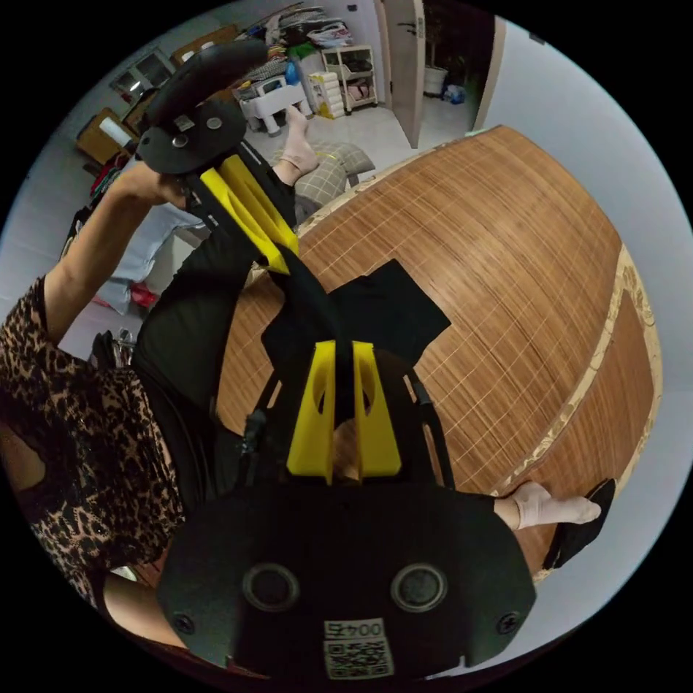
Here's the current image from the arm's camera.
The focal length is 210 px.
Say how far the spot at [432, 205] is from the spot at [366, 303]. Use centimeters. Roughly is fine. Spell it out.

thirty-one centimetres

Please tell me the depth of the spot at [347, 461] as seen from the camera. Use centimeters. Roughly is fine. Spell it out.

thirty-eight centimetres

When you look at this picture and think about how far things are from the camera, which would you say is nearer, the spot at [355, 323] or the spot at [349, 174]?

the spot at [355, 323]

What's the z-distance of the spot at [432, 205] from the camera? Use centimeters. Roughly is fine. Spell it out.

forty-one centimetres

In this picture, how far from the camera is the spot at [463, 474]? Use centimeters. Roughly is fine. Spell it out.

thirty-four centimetres

